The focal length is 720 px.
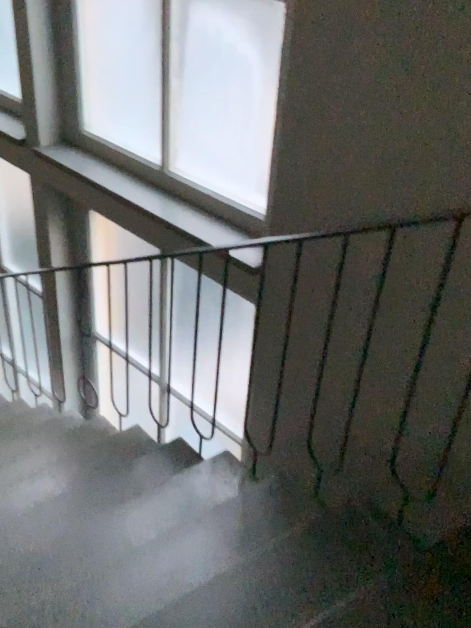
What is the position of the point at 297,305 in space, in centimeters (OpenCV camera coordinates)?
(22, -3, 260)

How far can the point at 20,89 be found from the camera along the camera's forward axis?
356cm

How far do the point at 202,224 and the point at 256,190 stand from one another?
298 millimetres

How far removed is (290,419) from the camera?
8.48 feet

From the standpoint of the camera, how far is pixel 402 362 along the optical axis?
237 centimetres

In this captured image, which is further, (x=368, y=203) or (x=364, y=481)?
(x=364, y=481)

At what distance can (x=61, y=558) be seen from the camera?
2.18 m

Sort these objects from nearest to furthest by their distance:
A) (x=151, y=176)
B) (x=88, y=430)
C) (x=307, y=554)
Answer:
(x=307, y=554)
(x=151, y=176)
(x=88, y=430)

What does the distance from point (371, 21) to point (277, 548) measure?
1.44 meters

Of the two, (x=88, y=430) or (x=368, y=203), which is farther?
(x=88, y=430)

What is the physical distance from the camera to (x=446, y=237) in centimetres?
217

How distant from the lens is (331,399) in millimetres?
2628

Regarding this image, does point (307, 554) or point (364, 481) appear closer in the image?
point (307, 554)

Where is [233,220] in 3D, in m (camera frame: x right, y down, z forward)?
(-0.01, -0.38, 2.99)

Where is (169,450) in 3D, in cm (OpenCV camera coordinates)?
(-26, 54, 286)

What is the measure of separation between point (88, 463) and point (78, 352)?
0.72 metres

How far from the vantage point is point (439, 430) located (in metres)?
2.37

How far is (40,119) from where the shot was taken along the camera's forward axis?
11.6 feet

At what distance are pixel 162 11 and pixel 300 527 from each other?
2062mm

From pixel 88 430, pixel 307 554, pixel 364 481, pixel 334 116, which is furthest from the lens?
pixel 88 430

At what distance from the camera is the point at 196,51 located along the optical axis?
284cm

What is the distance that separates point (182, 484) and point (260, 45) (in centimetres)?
158

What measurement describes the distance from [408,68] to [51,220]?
2.45 metres
